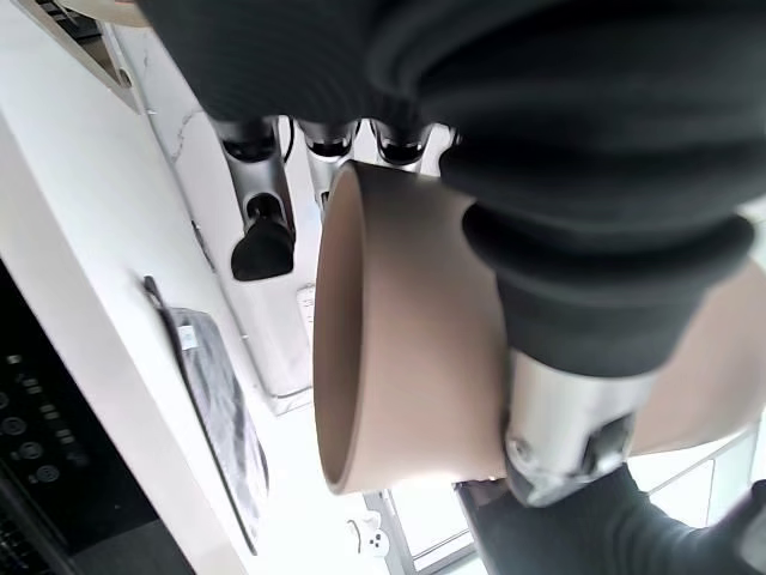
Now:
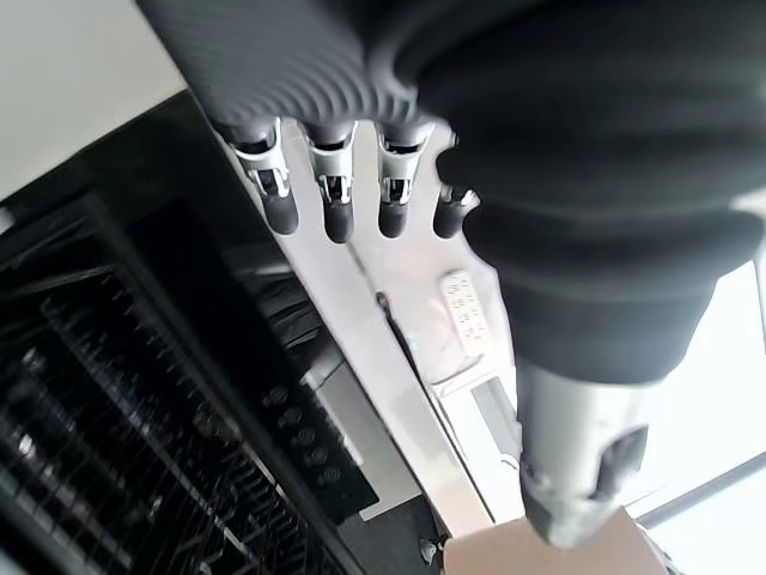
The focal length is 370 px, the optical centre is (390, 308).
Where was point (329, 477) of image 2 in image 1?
[44, 476]
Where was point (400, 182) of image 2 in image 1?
moved
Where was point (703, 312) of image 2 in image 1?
on the gripper
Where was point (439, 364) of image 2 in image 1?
[290, 375]
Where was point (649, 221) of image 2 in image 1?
on the gripper
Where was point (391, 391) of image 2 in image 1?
[110, 382]
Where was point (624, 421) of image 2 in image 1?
on the gripper
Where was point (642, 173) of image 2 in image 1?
on the gripper
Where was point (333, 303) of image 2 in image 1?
[37, 272]
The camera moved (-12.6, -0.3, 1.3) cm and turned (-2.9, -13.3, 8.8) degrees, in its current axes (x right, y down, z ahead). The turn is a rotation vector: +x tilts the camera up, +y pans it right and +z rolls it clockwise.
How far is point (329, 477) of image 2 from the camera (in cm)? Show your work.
Match in image 1: (44, 476)
Lens distortion: small
Without the rotation = (44, 476) rotated by (2.9, 13.3, -8.8) degrees = (205, 467)
Parallax in x = 205 − 329 = -124 px
Pixels from centre = 205 − 390 = -185 px
Depth = (focal length × move right − pixels from centre × move ahead) / parallax = (370 × (-12.6) − (-185) × 1.3) / (-124) = (-4662 − (-240.5)) / (-124) = -4421.5 / (-124) = 35.7 cm
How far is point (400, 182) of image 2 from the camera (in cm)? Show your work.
Match in image 1: it moved, so can't triangulate
Depth ≈ 13.8 cm
